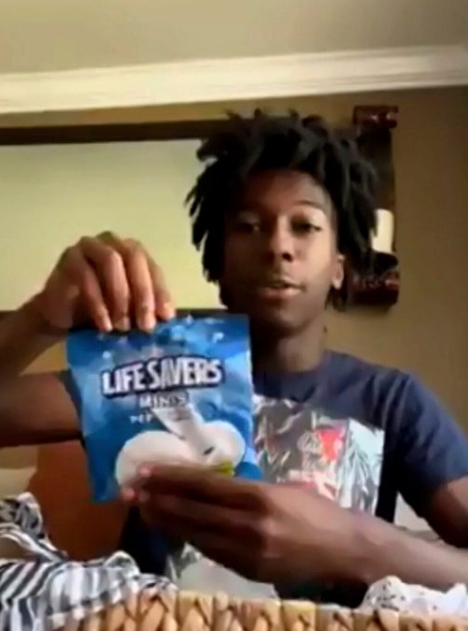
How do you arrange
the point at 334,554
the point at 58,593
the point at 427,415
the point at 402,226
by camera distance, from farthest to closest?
the point at 402,226 > the point at 427,415 > the point at 334,554 > the point at 58,593

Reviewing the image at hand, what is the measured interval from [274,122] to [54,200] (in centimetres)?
74

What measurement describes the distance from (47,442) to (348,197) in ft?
1.42

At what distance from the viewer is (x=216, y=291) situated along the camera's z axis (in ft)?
5.57

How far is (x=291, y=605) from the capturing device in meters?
0.64

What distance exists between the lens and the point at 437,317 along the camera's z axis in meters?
1.70

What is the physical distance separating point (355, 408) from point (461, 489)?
0.43 ft

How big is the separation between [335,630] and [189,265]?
3.74 feet

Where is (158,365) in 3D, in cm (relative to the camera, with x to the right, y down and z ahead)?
(-5, 4, 77)

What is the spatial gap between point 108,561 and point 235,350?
0.18 meters

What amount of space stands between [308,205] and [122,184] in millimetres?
768

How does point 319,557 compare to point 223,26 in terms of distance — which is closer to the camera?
point 319,557

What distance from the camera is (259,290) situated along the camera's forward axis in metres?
1.09

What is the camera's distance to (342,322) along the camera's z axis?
1.71 metres

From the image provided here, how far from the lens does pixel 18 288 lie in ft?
5.84

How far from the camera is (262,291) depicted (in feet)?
3.58

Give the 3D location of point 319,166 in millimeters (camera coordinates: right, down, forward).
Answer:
(94, -162, 1170)

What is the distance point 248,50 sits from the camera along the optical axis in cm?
187

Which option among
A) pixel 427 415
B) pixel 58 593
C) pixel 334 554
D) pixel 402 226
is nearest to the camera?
pixel 58 593

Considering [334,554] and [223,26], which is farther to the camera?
[223,26]

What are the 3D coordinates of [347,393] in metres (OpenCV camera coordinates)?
(0.12, 0.08, 1.09)

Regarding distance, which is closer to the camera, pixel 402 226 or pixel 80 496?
pixel 80 496

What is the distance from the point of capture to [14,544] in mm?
838
